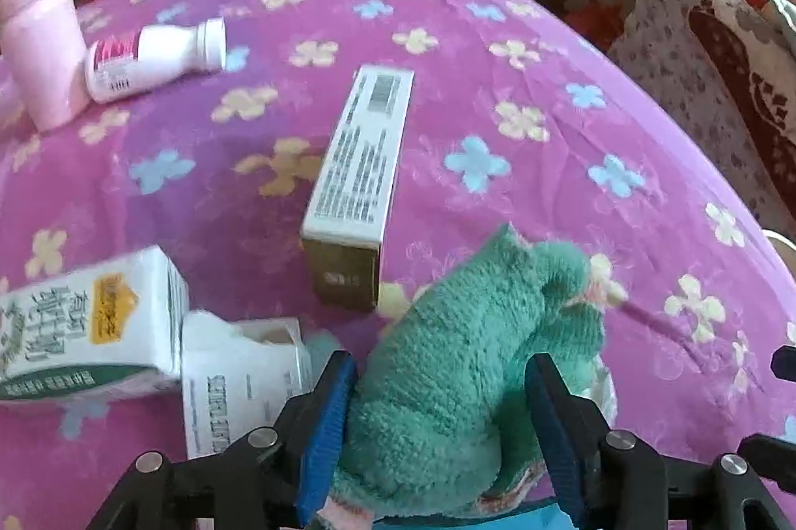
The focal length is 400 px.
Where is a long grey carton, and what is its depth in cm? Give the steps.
Location: (358, 168)
Endpoints: (317, 180), (393, 192)
Size in the image = √((393 - 317)² + (192 - 180)²) = 77 px
True size ≈ 2.7 cm
Depth = focal length · true size / size in the image = 400 · 2.7 / 77 = 14.0 cm
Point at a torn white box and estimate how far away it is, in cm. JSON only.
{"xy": [237, 369], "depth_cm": 12.4}
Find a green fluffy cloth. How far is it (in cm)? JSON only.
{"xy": [473, 364], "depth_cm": 10.3}
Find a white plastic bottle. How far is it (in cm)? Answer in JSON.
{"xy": [152, 56], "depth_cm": 19.1}
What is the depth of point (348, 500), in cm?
8.9
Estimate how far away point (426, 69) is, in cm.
26.6
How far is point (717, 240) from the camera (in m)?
0.229
